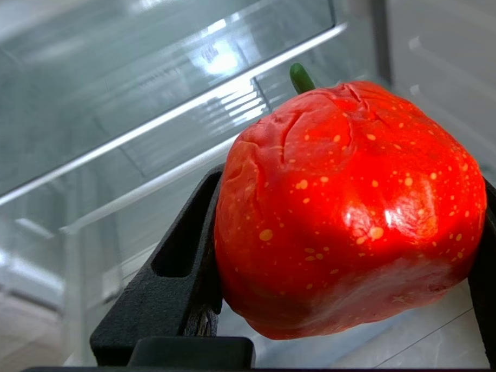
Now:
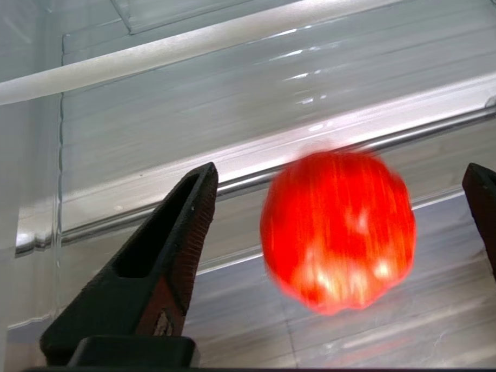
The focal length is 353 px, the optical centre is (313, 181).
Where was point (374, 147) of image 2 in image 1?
hidden
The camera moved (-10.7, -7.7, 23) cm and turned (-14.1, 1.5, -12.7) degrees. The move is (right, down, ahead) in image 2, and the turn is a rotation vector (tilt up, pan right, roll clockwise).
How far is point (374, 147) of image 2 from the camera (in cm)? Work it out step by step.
In image 1: hidden, so can't triangulate
Depth by eye: about 31.0 cm
